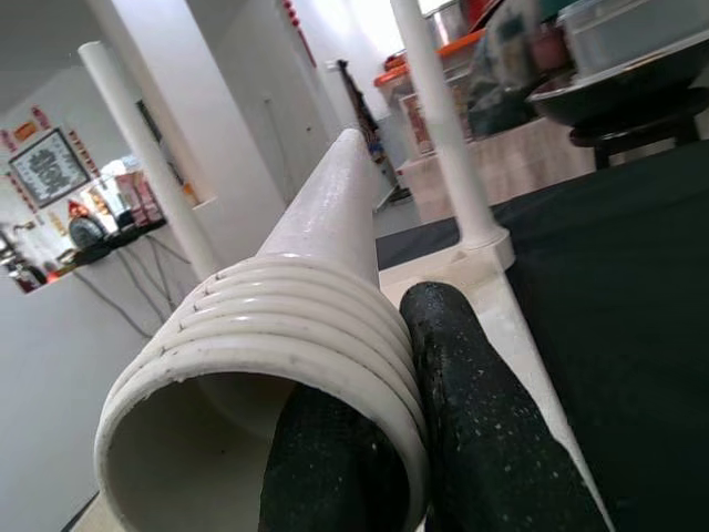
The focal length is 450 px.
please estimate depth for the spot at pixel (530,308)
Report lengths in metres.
roughly 0.383 metres
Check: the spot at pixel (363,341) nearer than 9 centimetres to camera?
yes
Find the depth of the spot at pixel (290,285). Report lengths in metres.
roughly 0.067 metres
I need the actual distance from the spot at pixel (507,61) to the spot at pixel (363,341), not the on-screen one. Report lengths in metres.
roughly 1.173 metres
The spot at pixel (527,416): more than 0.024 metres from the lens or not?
yes
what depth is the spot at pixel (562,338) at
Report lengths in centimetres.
roughly 32.8 centimetres
